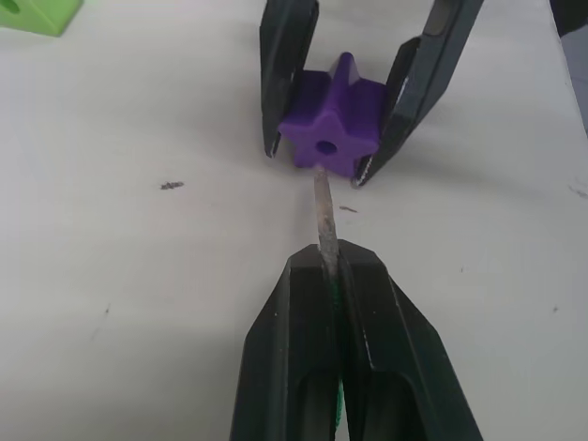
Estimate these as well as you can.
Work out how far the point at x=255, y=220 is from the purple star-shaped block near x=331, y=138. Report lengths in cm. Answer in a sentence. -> The distance separating the point at x=255, y=220 and the purple star-shaped block near x=331, y=138 is roughly 3.5 centimeters.
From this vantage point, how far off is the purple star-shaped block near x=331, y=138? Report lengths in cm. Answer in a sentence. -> Along the camera's viewing axis, the purple star-shaped block near x=331, y=138 is 11.5 centimeters out.
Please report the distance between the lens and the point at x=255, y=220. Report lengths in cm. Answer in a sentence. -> In this image, the depth of the point at x=255, y=220 is roughly 12.0 centimeters.
